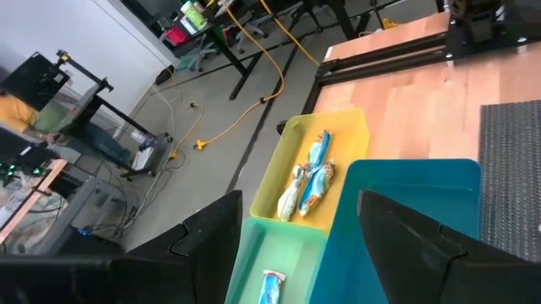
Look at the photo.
Operator: Looking at this photo, would you say point column 332, row 81 is nearer to the camera than point column 418, row 231? Yes or no?
Robot: no
Operator: How much extra distance from the camera does point column 41, row 27 have compared with point column 455, row 186 in meters?
Robot: ~3.434 meters
Operator: please estimate depth for point column 38, row 46
Report lengths in meters.
Robot: ~3.844 meters
Operator: How far from the camera would you say point column 366, row 198 is in meters?
Robot: ~0.099 meters
Operator: How far away does point column 161, row 274 sit from the point where this was shot in meters?
Robot: ~0.046 meters
Operator: Please estimate how far point column 455, row 186 lies from point column 332, row 81. Report lengths in meters.
Robot: ~0.428 meters
